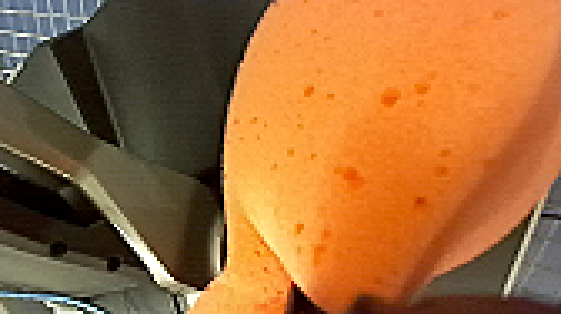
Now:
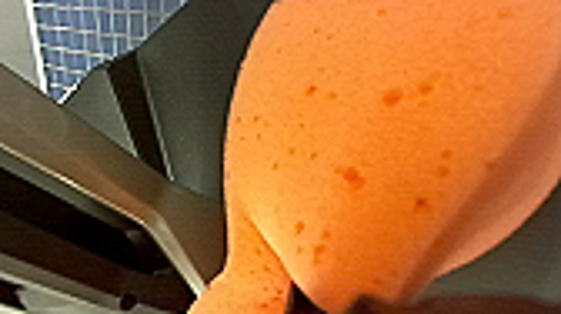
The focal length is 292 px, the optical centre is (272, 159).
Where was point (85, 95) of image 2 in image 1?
[31, 75]
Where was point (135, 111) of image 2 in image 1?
[84, 88]
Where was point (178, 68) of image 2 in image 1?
[125, 43]
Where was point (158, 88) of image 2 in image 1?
[107, 65]
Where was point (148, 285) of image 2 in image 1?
[83, 234]
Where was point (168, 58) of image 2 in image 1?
[115, 34]
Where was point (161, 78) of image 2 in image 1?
[110, 54]
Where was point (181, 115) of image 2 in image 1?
[131, 90]
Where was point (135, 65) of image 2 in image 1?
[82, 42]
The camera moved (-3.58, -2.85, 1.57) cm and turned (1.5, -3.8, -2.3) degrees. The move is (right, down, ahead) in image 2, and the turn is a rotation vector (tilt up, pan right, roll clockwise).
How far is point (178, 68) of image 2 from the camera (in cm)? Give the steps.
Same point in image 1: (125, 43)
Lens distortion: small
Corrected for the turn = (125, 43) rotated by (-1.5, 3.8, 2.3) degrees = (154, 50)
Shift in x = 154 - 178 = -24 px
Pixels from centre = 154 - 272 = -118 px
Depth = (focal length × move right - pixels from centre × move ahead) / shift = (292 × (-3.58) - (-118) × 1.57) / (-24) = (-1045.36 - (-185.26)) / (-24) = -860.1 / (-24) = 35.8 cm
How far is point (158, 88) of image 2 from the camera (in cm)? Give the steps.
Same point in image 1: (107, 65)
Lens distortion: small
Corrected for the turn = (107, 65) rotated by (-1.5, 3.8, 2.3) degrees = (136, 70)
Shift in x = 136 - 158 = -22 px
Pixels from centre = 136 - 272 = -136 px
Depth = (focal length × move right - pixels from centre × move ahead) / shift = (292 × (-3.58) - (-136) × 1.57) / (-22) = (-1045.36 - (-213.52)) / (-22) = -831.84 / (-22) = 37.8 cm
